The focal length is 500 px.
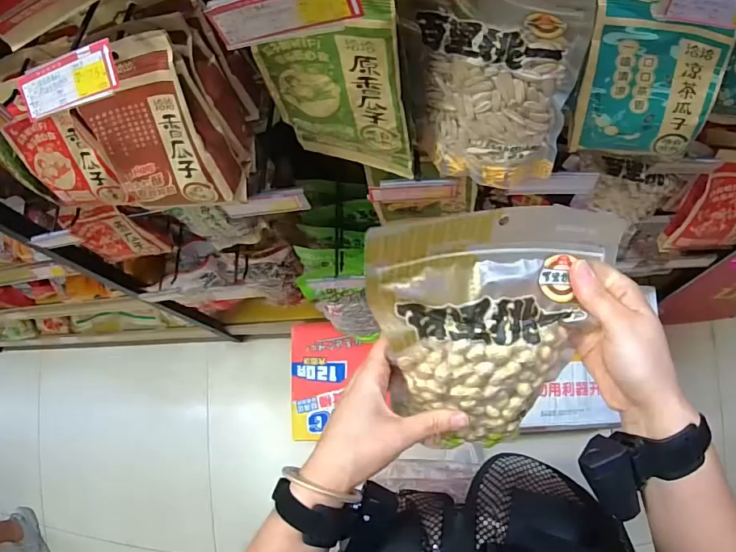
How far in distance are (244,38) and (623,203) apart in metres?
0.58

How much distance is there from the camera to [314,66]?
40.7cm

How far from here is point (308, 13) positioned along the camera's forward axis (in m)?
0.28

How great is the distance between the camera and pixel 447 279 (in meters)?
0.32

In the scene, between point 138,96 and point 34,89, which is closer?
point 34,89

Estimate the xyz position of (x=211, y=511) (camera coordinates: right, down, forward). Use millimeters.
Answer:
(-491, 688, 1319)

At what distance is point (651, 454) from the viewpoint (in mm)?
286

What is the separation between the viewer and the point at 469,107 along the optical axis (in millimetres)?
415

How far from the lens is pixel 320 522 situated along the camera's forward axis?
0.34 metres

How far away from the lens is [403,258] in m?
0.31

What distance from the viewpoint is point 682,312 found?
109.1cm

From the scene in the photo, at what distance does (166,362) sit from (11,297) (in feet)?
1.94

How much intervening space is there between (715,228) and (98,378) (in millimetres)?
1733

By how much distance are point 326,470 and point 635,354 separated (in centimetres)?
23.3

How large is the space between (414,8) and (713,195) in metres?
0.50

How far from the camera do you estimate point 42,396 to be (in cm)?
146.6

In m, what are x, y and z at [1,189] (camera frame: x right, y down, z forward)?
(-0.647, -0.159, 0.683)

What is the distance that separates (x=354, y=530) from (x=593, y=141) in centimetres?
41.6

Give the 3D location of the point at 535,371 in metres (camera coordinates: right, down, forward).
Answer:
(0.120, 0.069, 0.339)
